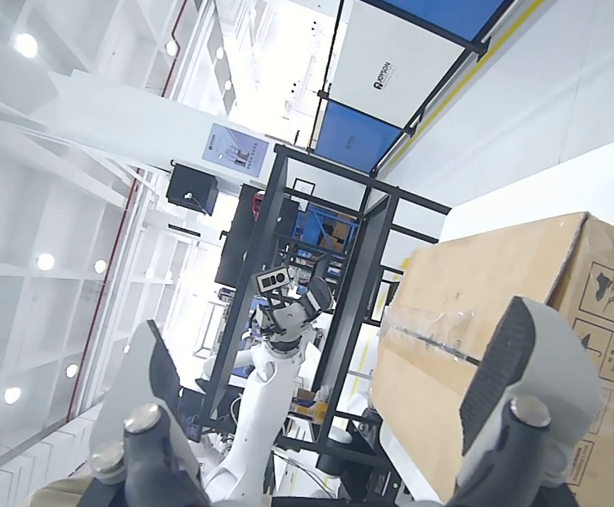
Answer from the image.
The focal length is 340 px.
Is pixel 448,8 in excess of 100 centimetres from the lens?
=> yep
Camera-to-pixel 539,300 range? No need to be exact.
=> 21 centimetres
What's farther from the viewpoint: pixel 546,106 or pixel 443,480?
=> pixel 546,106
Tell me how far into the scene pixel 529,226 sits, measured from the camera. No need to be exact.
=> 25 centimetres
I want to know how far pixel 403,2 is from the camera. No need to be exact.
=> 252 centimetres
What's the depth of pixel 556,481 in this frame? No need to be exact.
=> 7 centimetres
